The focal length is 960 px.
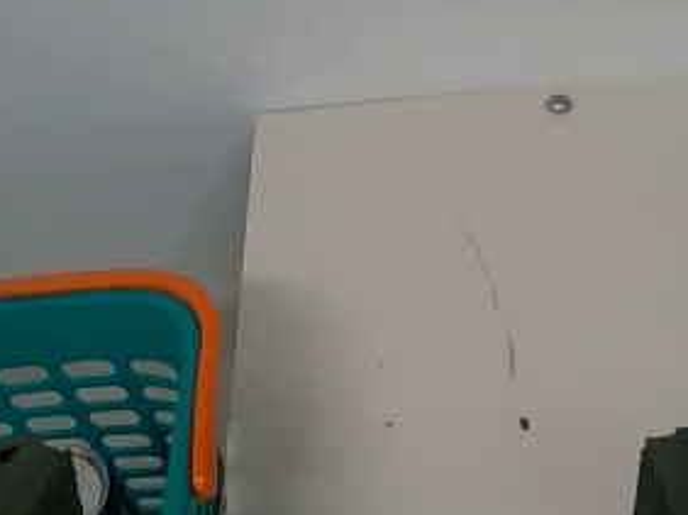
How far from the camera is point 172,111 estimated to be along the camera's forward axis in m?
0.561

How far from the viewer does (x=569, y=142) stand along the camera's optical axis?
50.7cm

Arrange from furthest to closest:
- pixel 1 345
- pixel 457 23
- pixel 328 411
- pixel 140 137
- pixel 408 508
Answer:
pixel 140 137, pixel 457 23, pixel 1 345, pixel 328 411, pixel 408 508

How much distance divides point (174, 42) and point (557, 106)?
20.8 centimetres

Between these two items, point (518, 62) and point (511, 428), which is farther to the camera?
point (518, 62)

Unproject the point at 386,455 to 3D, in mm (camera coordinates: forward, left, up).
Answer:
(397, -18, -84)

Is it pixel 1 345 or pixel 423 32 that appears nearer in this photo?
pixel 1 345

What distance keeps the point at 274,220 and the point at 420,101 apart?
0.114 meters

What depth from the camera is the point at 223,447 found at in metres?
0.419

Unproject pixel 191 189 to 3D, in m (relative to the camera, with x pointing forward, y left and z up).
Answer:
(0.601, 0.092, 0.040)

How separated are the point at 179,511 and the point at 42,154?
326 millimetres

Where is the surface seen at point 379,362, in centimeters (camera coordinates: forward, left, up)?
(43.0, -1.6, -4.8)

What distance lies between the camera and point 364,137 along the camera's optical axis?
534 mm

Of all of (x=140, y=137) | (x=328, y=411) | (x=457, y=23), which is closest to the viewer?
(x=328, y=411)

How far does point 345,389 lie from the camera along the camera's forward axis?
424mm

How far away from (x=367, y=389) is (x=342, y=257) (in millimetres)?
81

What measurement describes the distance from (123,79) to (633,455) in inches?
13.47

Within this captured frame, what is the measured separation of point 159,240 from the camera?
632mm

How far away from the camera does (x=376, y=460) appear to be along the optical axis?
0.396 metres

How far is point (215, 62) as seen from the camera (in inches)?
21.20

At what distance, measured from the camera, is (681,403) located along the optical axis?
39.1cm

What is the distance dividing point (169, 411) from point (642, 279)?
238 mm
